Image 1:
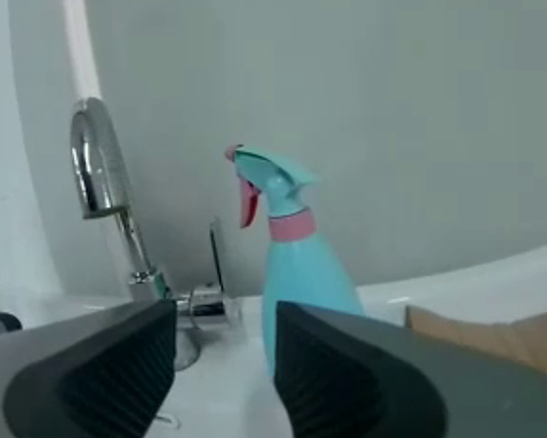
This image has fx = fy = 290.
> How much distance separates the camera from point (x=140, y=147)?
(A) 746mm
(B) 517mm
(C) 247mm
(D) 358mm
B
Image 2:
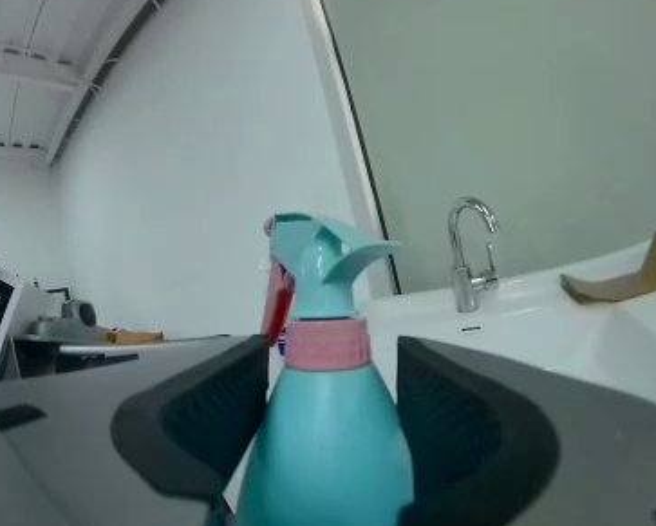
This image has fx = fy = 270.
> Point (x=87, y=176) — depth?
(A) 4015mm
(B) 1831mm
B
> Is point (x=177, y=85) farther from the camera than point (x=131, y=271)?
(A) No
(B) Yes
A
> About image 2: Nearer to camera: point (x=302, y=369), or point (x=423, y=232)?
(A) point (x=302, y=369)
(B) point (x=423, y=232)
A
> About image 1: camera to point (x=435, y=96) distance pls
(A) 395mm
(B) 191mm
A
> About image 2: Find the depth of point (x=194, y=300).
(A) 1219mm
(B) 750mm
A
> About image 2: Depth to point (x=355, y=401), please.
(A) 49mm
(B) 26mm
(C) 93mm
C
